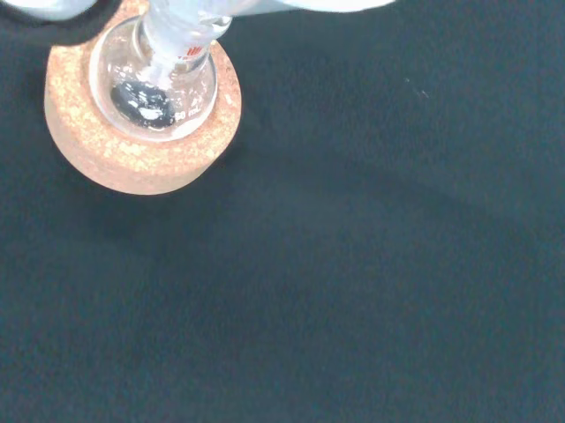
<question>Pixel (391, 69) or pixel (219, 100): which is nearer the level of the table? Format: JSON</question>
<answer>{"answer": "pixel (391, 69)"}</answer>
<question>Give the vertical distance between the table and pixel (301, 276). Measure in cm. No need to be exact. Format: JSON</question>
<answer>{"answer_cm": 0}</answer>
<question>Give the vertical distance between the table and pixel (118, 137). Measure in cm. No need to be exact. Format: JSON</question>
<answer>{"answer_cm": 3}</answer>
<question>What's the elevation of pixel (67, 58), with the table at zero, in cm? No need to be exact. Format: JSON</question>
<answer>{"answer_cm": 3}</answer>
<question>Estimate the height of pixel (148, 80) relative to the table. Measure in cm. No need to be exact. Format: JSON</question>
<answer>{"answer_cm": 5}</answer>
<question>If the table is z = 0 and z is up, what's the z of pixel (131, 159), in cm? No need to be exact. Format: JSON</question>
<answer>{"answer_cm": 3}</answer>
